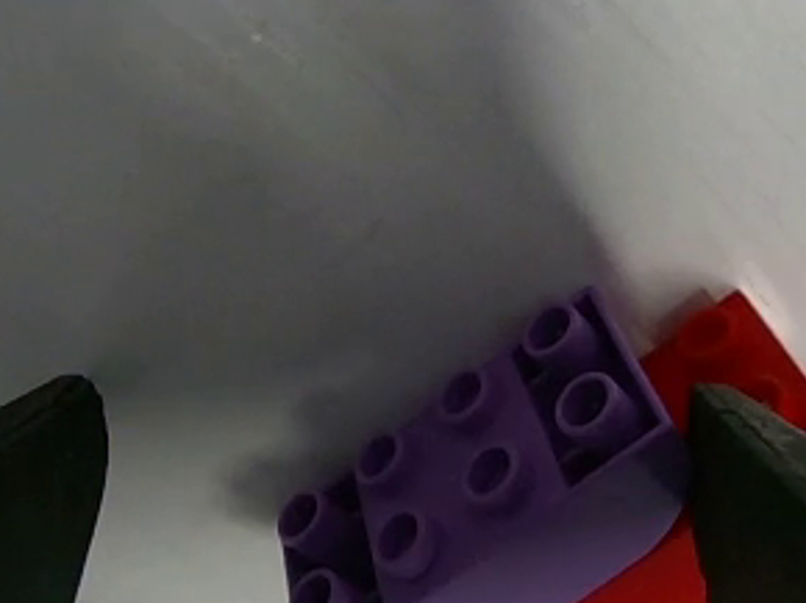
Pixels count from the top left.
- If this image were a map with north pointing down, which of the red lego near (724, 343) or the joined purple brick near (535, 482) would lie further north?
= the joined purple brick
- If I stand where the camera is, which way do I move my hand to go from the purple rounded brick near (596, 412) to the red lego near (724, 343), left or right?
= right
- After rotating the image 180 degrees, would the joined purple brick near (535, 482) be shown higher than the red lego near (724, 343)?
= yes
- Which would take more wrapping paper to cover completely, the purple rounded brick near (596, 412) or the joined purple brick near (535, 482)?
= the joined purple brick
- Turning the photo upside down by flipping it top to bottom, on which side would the red lego near (724, 343) appear, left or right?
= right
